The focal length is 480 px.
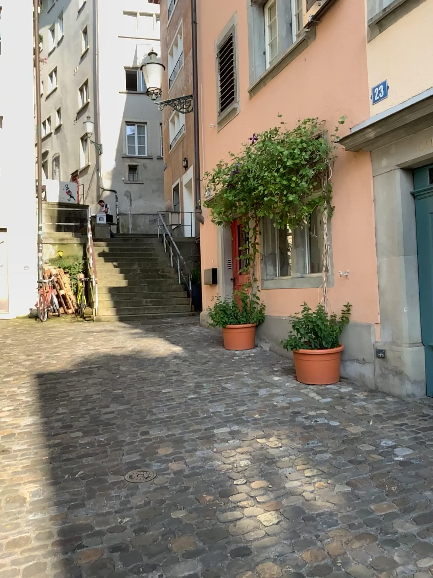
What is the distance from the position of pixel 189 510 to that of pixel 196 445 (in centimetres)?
88

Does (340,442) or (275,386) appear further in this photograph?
(275,386)

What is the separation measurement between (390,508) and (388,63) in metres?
3.61

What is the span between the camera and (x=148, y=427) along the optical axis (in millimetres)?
3740

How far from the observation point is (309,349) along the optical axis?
472cm

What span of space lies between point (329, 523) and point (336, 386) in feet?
8.20

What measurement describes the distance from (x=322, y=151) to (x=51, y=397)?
11.8 feet

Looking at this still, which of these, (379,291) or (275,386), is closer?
(379,291)

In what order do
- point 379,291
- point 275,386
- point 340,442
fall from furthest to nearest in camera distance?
point 275,386
point 379,291
point 340,442

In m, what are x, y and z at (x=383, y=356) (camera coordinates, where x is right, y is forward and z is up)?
(1.54, 4.47, -0.64)

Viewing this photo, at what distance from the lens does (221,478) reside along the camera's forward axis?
2818 millimetres

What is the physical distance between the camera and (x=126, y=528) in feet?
7.64

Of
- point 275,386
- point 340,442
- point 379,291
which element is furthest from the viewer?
point 275,386

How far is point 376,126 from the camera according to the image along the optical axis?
419 cm

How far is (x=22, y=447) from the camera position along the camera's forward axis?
3434 millimetres

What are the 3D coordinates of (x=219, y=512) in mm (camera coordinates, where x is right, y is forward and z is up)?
(7, 2447, -1139)

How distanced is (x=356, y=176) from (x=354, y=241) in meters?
0.63

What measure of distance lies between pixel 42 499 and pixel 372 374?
309cm

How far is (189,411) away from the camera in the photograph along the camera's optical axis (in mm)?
4109

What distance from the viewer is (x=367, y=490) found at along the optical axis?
262 centimetres

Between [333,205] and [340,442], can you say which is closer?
[340,442]

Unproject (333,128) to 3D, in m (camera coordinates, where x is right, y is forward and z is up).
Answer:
(1.17, 4.86, 1.59)

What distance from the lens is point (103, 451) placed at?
3279mm
